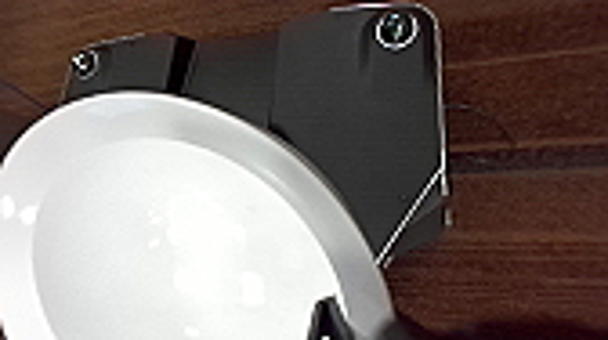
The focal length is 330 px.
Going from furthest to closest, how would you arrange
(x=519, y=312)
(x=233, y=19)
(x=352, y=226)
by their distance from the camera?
(x=233, y=19), (x=519, y=312), (x=352, y=226)

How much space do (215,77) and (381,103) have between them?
29.6 centimetres

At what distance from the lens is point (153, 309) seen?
0.502 feet

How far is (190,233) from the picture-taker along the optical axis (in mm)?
148

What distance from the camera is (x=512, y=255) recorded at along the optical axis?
2.019 ft

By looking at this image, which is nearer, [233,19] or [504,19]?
[504,19]

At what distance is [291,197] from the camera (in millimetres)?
131

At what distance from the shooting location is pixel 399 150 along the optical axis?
404 mm

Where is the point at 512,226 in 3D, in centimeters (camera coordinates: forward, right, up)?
(62.0, 39.7, -10.7)

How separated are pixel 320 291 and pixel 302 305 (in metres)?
0.011

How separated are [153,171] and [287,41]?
377 millimetres

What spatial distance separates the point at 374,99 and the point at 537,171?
41.0cm

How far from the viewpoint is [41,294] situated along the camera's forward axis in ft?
0.529

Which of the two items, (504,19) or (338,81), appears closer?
(338,81)

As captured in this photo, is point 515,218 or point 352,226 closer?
point 352,226

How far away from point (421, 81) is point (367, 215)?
187 mm

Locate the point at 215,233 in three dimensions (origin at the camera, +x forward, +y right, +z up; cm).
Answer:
(14.4, -3.9, -2.8)

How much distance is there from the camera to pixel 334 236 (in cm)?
13.1

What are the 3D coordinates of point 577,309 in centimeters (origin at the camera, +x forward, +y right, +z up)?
(58.1, 48.8, -24.9)

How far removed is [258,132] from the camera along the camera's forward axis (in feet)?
0.432

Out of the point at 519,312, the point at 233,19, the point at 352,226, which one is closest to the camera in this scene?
the point at 352,226

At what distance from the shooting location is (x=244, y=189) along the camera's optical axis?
137 mm

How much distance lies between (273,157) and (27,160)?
116mm
